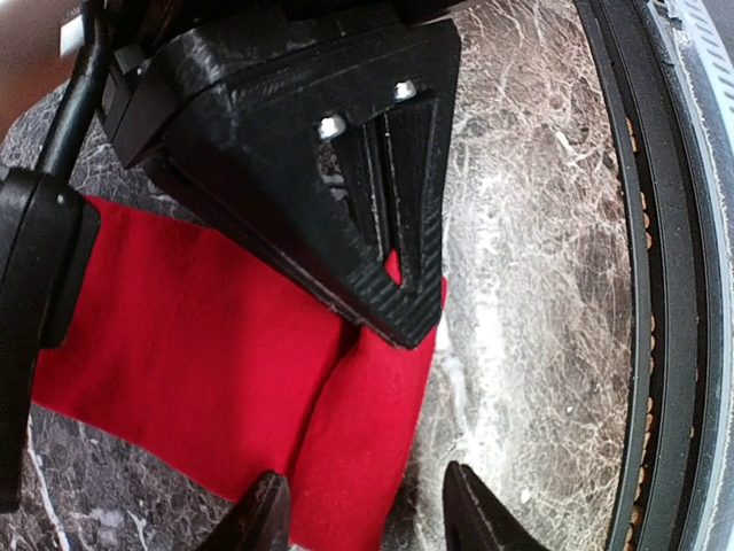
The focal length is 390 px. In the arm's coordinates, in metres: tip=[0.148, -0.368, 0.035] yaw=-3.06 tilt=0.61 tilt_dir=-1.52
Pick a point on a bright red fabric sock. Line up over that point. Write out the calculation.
Bright red fabric sock: at (197, 356)
Spot straight below the gripper: (364, 470)
Offset right in the picture ≈ -0.051 m
Offset up in the picture ≈ 0.032 m
Picture right, in the arm's axes = (cos(yaw), sin(yaw)) = (cos(-3.06), sin(-3.06)) = (-0.997, -0.082)
Picture up, in the arm's axes = (-sin(yaw), cos(yaw)) = (0.082, -0.997)
Move = offset right × picture right + offset up × picture up = -0.051 × (-0.997, -0.082) + 0.032 × (0.082, -0.997) = (0.053, -0.028) m
Target = tip + move = (0.148, -0.368) + (0.053, -0.028) = (0.201, -0.396) m
Length of the move = √(0.053² + (-0.028)²) = 0.060 m
Lined up before the move (within 0.02 m)? 0.060 ≥ 0.02, so no
